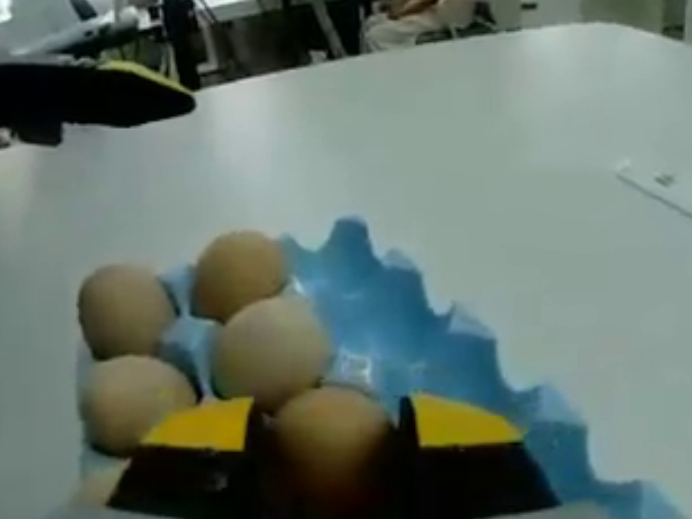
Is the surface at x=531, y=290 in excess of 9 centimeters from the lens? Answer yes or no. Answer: yes
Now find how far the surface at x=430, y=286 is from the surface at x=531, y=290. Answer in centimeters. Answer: 5.1 centimeters
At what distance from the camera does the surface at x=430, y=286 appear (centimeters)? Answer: 23.3 centimeters
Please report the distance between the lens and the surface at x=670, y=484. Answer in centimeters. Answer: 12.7 centimeters
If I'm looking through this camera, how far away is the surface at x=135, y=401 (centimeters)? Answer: 12.8 centimeters
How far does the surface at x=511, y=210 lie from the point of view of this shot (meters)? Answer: 0.279 meters
